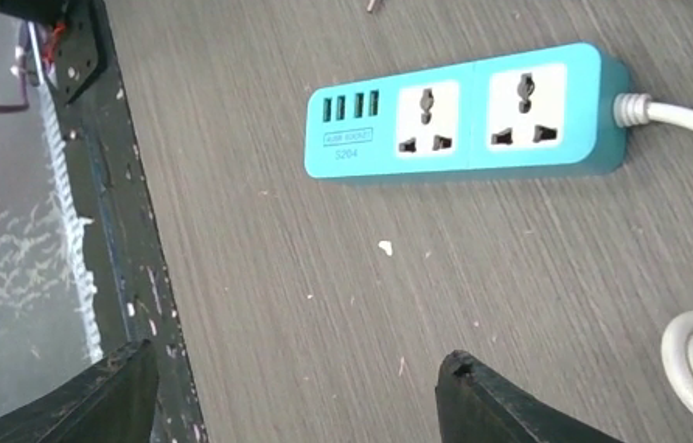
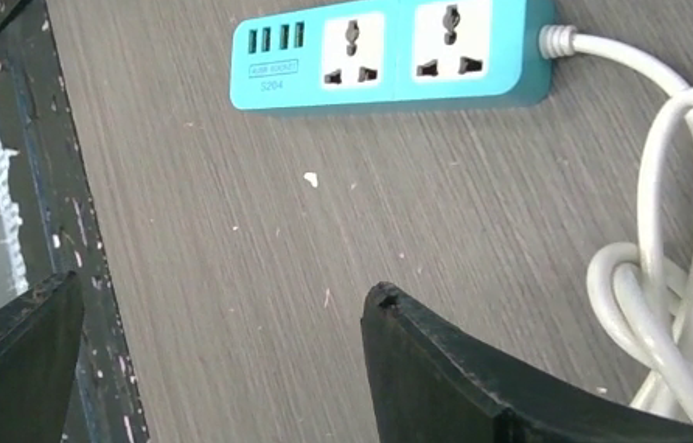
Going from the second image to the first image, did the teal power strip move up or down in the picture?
down
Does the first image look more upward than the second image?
yes
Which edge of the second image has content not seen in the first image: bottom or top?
bottom
